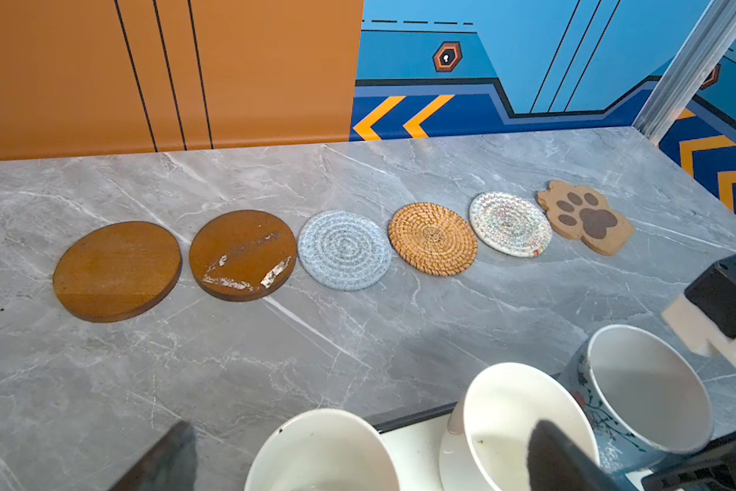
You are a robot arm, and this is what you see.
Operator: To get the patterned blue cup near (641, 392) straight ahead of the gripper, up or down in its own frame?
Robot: down
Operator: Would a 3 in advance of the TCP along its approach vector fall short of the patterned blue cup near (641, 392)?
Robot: yep
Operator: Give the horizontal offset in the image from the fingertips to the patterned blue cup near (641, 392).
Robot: 21.5 cm right
